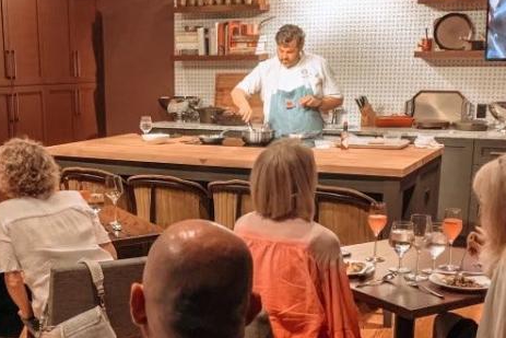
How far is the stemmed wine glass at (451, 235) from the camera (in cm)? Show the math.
Endpoints: (452, 208), (452, 268)
Physical size ≈ 24.2 cm
Size in pixels = 268 − 208 = 60 px
Focal length ≈ 800 px
Depth = focal length × physical size ÷ size in pixels = 800 × 24.2 ÷ 60 = 322.7 cm
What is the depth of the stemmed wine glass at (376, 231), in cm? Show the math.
Endpoints: (377, 203), (377, 263)
Physical size ≈ 25.8 cm
Size in pixels = 263 − 203 = 60 px
Depth = focal length × physical size ÷ size in pixels = 800 × 25.8 ÷ 60 = 344.0 cm
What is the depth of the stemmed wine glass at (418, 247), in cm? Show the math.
Endpoints: (419, 214), (417, 281)
Physical size ≈ 27.9 cm
Size in pixels = √((419 − 417)² + (281 − 214)²) = 67 px
Depth = focal length × physical size ÷ size in pixels = 800 × 27.9 ÷ 67 = 333.1 cm
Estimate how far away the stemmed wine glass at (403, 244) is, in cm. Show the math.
Endpoints: (401, 221), (401, 273)
Physical size ≈ 19.9 cm
Size in pixels = 273 − 221 = 52 px
Depth = focal length × physical size ÷ size in pixels = 800 × 19.9 ÷ 52 = 306.2 cm
